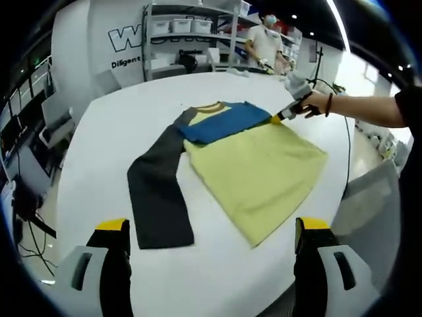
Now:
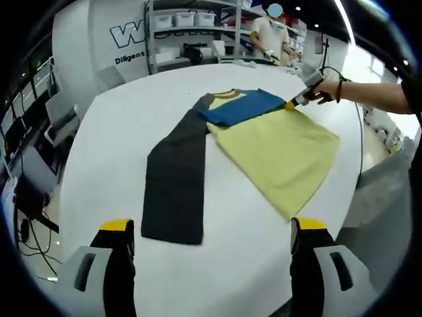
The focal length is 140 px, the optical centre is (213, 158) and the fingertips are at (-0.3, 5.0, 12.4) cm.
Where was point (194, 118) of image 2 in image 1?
[172, 135]
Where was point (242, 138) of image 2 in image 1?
[218, 157]
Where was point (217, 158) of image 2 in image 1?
[190, 178]
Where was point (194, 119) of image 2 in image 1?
[173, 136]
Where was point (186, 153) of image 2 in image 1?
[161, 172]
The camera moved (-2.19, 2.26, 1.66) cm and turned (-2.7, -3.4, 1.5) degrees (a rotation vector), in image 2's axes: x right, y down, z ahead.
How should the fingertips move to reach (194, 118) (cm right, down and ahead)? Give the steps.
Match in image 1: (172, 135)
Lens distortion: too large to triangulate
Estimated depth ~ 33.8 cm
Right of the camera ~ -4.9 cm
Down from the camera ~ -9.9 cm
Offset = (right, down, depth) - fingertips = (-4.9, -9.9, 33.8) - (-0.3, 5.0, 12.4) = (-4.6, -14.9, 21.4) cm
Between the fingers? no
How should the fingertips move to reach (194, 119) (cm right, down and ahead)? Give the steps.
Match in image 1: (173, 136)
Lens distortion: too large to triangulate
Estimated depth ~ 33.7 cm
Right of the camera ~ -4.7 cm
Down from the camera ~ -9.7 cm
Offset = (right, down, depth) - fingertips = (-4.7, -9.7, 33.7) - (-0.3, 5.0, 12.4) = (-4.4, -14.7, 21.3) cm
Between the fingers? no
